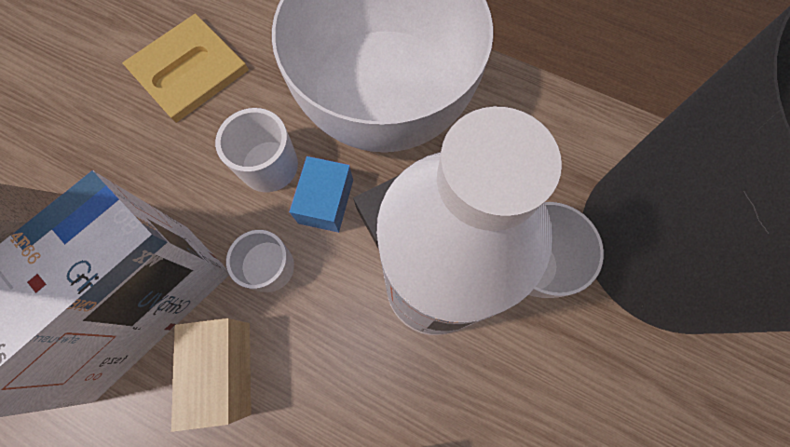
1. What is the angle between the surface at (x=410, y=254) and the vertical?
about 28°
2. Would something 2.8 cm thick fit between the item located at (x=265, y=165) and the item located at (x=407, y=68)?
no
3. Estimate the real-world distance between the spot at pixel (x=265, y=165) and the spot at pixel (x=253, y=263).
about 7.0 cm
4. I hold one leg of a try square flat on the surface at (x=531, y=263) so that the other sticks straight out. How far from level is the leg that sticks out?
about 28°
